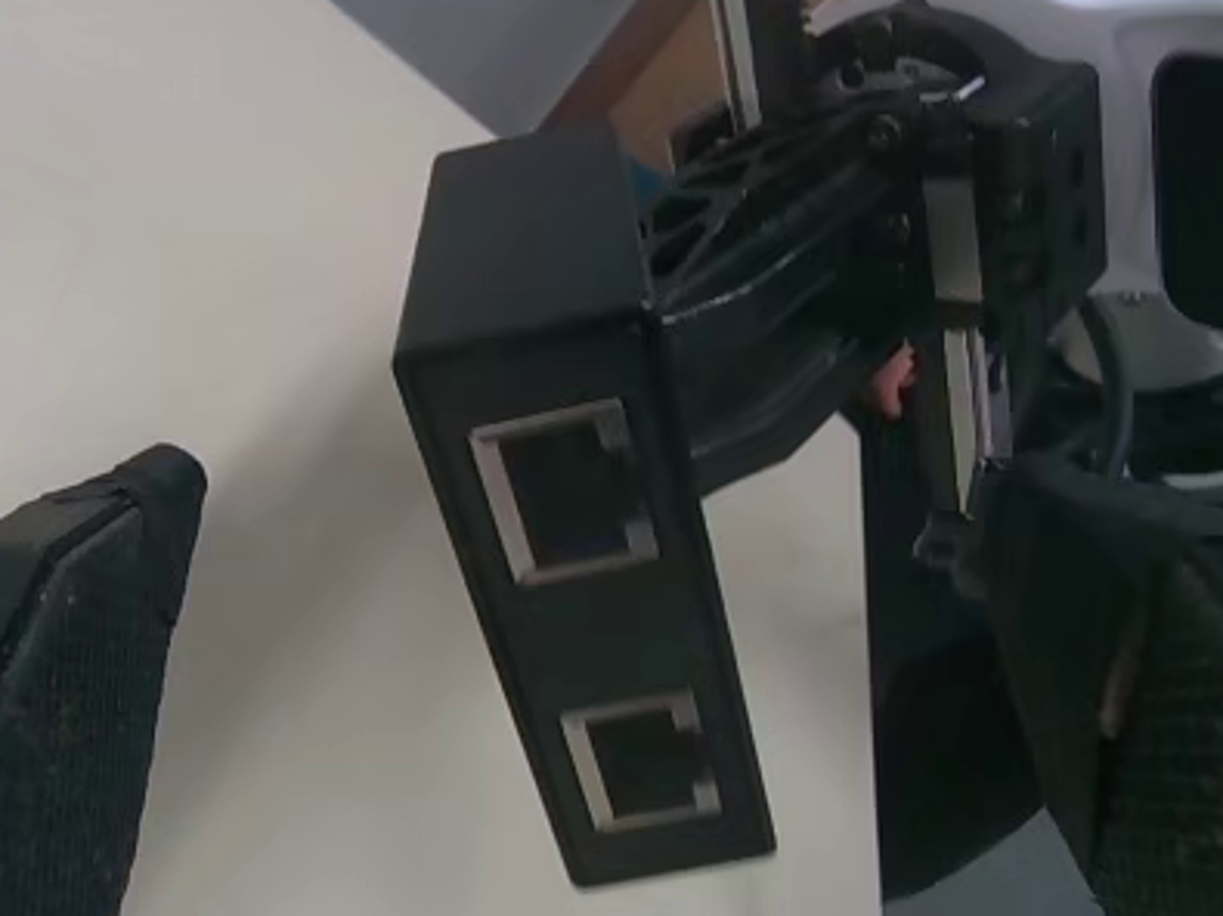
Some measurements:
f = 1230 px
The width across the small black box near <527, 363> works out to 2.0 centimetres.
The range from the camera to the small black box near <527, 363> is 9.7 centimetres.
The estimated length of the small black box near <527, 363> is 7.5 centimetres.
